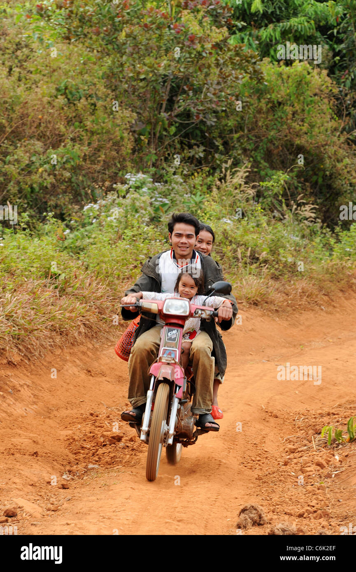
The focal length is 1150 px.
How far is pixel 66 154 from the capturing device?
20453 mm

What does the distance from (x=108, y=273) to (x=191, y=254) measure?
7121 mm

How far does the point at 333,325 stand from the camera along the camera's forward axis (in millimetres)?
20984

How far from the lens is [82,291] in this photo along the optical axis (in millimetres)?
15180

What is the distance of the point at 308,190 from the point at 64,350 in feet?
54.7

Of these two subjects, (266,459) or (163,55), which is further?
(163,55)

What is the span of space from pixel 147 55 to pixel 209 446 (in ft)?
44.0

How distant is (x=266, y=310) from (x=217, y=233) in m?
2.14

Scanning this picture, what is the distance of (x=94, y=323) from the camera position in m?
15.1

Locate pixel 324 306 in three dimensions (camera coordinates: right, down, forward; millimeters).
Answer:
(2806, 398, 22062)

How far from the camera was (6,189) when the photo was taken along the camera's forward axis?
62.5ft

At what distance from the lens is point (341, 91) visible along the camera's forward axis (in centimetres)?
3189

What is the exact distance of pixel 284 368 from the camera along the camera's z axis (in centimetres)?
1566

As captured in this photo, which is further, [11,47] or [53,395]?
[11,47]

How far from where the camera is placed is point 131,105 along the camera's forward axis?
928 inches

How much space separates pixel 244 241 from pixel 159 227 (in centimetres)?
207

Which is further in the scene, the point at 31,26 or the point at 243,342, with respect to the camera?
the point at 31,26

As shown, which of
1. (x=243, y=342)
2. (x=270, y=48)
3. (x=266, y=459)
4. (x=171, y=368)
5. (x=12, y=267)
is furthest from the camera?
(x=270, y=48)

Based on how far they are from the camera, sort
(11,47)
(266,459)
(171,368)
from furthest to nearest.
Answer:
(11,47) → (266,459) → (171,368)

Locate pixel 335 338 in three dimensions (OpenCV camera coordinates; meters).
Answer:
(2.67, 0.90, 19.53)

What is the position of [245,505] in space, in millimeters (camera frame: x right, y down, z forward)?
(425, 1383, 7258)

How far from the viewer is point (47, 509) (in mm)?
7488

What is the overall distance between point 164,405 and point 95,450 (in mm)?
2143
